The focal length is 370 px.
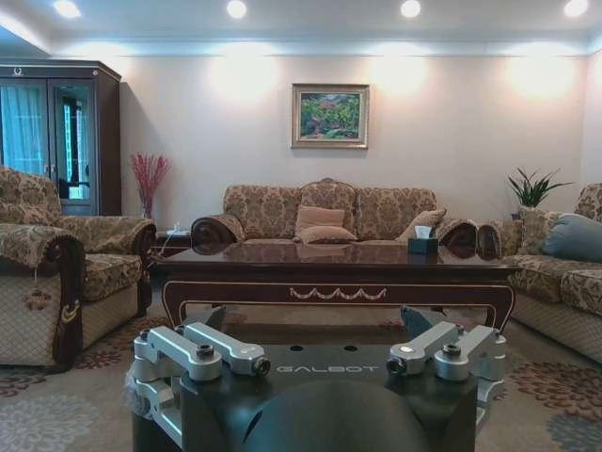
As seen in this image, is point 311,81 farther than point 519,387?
Yes

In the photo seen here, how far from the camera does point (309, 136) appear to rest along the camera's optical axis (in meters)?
3.810

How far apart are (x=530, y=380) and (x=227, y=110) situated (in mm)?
3392

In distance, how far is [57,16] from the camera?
138.68 inches

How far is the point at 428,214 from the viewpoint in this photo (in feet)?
10.335

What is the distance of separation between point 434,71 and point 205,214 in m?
2.770

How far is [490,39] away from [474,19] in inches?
14.31

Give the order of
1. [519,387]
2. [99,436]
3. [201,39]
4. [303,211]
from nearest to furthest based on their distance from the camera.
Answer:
[99,436], [519,387], [303,211], [201,39]

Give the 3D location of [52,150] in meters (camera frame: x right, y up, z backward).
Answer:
(-2.327, 0.744, -3.484)

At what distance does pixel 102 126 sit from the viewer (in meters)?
3.519

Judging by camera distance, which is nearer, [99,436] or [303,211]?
[99,436]

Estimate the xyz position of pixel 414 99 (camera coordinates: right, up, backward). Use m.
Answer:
(1.212, 1.323, -3.768)

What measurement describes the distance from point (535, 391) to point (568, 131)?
3308 mm

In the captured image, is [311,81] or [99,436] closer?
[99,436]

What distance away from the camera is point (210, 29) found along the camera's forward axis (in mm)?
3712

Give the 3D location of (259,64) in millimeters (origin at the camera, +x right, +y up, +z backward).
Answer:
(-382, 1685, -3781)

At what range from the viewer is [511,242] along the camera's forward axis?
2.542m

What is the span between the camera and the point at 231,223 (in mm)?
3235

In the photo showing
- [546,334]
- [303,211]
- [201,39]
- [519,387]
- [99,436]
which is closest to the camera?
[99,436]

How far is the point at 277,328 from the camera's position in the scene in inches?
91.63

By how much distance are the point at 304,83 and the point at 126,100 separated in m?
1.863

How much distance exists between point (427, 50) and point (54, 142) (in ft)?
12.453

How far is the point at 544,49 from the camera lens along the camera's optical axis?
371.6 centimetres
